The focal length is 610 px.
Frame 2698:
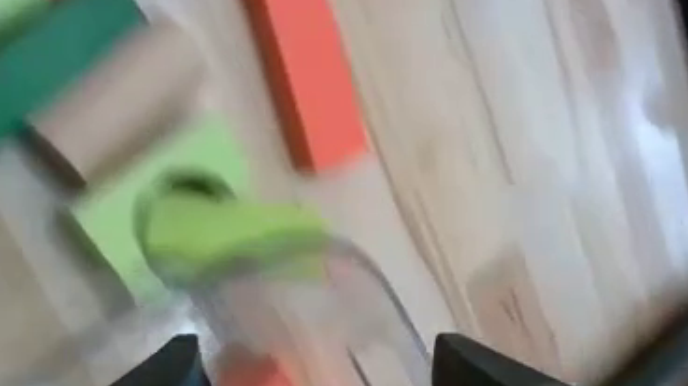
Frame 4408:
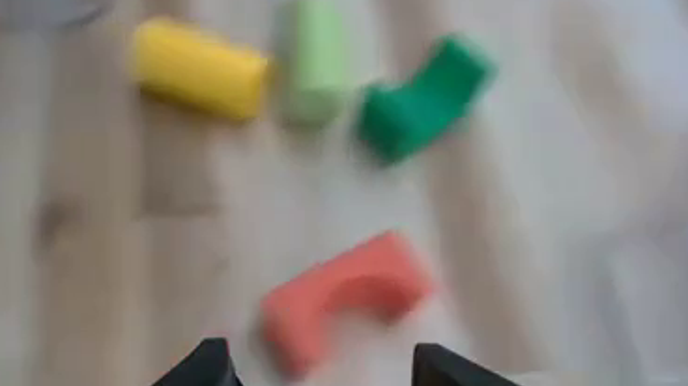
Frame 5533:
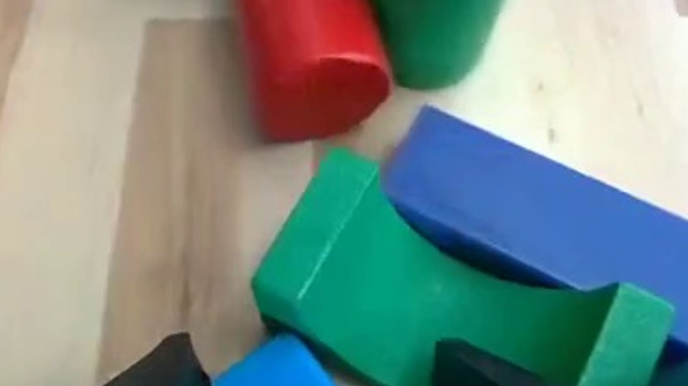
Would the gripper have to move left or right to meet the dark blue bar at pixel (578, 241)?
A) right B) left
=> A
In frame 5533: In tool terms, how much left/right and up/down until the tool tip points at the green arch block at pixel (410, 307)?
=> 1.4 cm right / 1.0 cm up
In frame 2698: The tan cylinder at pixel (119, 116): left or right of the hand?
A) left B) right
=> A
